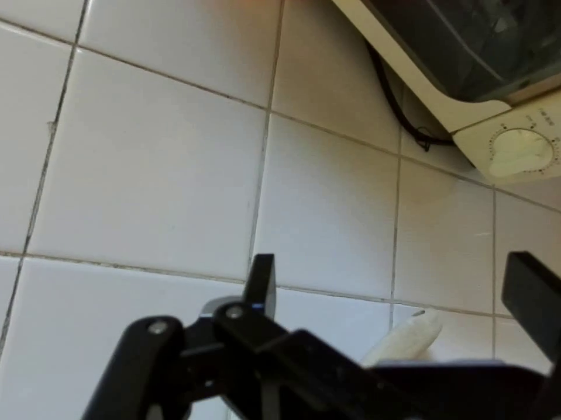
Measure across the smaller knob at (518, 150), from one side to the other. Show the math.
Real size ≈ 3.0 cm
Edge pixels: (514, 128), (523, 171)
Apparent size = √((523 − 514)² + (171 − 128)²) = 44 px
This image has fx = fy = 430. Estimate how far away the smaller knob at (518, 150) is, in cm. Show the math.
Depth = focal length × real size ÷ apparent size = 430 × 3.0 ÷ 44 = 29.3 cm
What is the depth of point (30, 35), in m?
0.210
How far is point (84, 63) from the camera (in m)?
0.220
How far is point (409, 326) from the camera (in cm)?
26.4
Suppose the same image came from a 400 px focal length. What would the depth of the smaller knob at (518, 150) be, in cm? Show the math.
Depth = focal length × real size ÷ apparent size = 400 × 3.0 ÷ 44 = 27.3 cm
